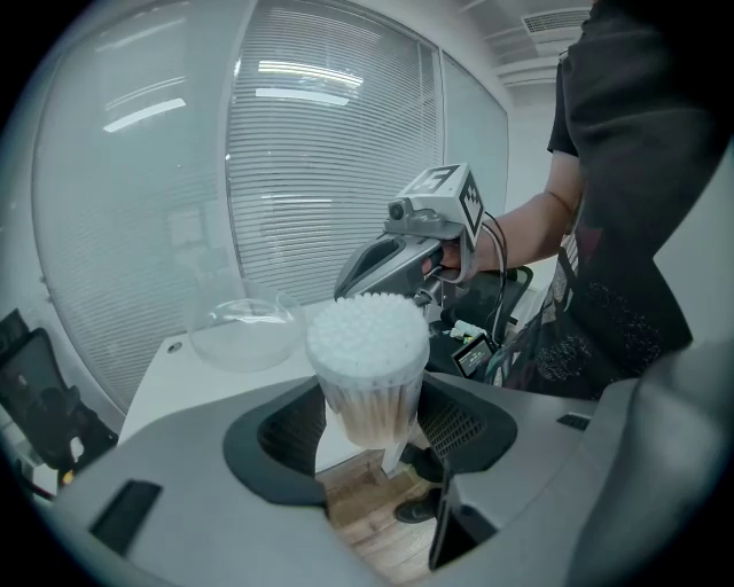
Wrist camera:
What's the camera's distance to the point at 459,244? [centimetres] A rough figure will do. 17 cm
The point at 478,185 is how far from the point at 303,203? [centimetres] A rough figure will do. 128 cm
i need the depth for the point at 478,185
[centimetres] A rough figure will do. 106 cm
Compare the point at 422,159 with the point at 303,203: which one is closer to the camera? The point at 303,203
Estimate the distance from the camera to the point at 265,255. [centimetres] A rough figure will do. 60 cm
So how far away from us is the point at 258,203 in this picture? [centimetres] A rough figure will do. 51 cm
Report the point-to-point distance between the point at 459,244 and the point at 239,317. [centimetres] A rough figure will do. 78 cm
